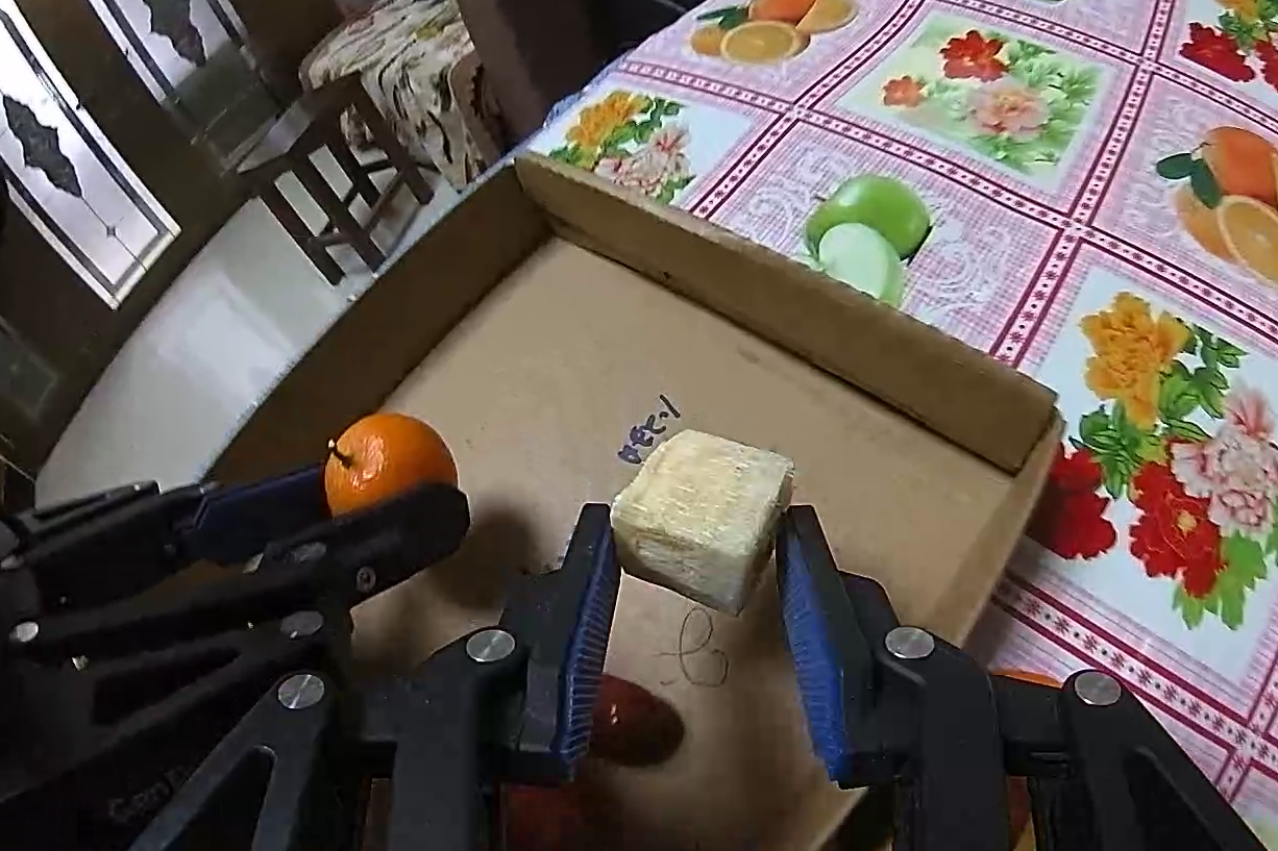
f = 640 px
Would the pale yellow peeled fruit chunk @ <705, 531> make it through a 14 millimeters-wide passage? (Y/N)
N.
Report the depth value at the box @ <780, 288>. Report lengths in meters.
About 0.17 meters.
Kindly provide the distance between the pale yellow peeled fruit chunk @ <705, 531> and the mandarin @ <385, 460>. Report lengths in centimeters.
Looks like 9 centimeters.
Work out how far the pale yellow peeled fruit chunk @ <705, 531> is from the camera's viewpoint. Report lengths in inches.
Its depth is about 4 inches.
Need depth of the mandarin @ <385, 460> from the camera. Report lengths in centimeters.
The camera is 14 centimeters from the mandarin @ <385, 460>.
